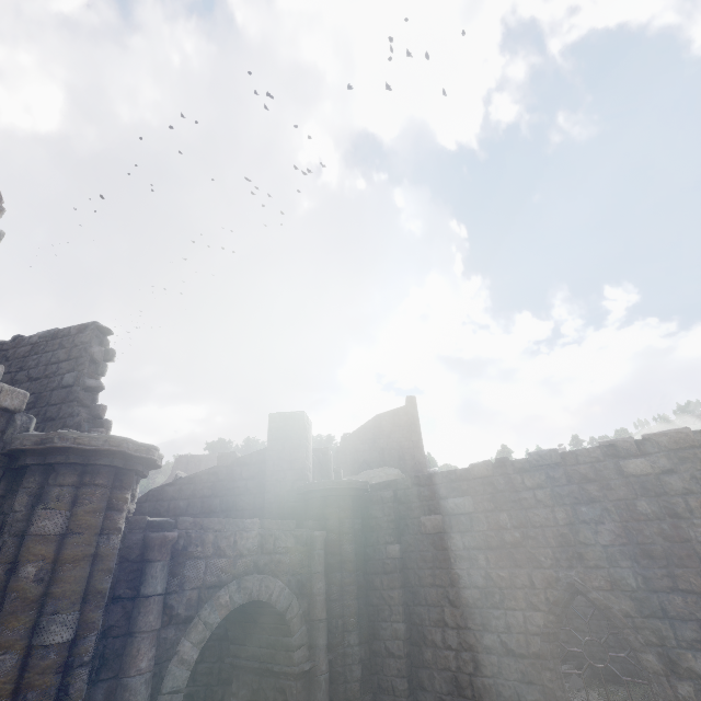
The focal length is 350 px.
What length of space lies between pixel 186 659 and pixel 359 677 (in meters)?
4.85

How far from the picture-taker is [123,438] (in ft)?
19.0

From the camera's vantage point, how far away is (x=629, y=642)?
22.4ft

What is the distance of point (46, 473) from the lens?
548 cm

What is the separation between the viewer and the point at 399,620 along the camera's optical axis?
29.9ft

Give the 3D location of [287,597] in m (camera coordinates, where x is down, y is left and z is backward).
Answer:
(5.81, 1.48, -8.25)

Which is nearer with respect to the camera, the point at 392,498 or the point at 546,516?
the point at 546,516

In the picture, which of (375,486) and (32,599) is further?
(375,486)

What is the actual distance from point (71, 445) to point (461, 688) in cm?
964

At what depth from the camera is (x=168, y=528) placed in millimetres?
6723

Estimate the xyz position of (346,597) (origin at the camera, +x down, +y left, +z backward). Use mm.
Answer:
(6650, 103, -9438)

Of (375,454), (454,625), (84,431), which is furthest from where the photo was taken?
(375,454)

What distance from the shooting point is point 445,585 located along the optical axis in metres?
9.02

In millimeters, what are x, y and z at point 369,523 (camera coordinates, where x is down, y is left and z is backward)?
(5260, -584, -10688)

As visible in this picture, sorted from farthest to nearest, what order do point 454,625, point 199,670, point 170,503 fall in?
point 170,503 → point 199,670 → point 454,625

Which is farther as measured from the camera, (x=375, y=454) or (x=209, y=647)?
(x=375, y=454)

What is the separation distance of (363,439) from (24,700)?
41.6m

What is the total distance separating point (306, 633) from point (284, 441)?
532 cm

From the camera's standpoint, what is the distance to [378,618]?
31.1 feet

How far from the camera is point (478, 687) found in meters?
7.85

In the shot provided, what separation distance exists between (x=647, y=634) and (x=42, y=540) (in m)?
10.4

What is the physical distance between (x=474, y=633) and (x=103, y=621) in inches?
304

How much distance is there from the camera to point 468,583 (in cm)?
870
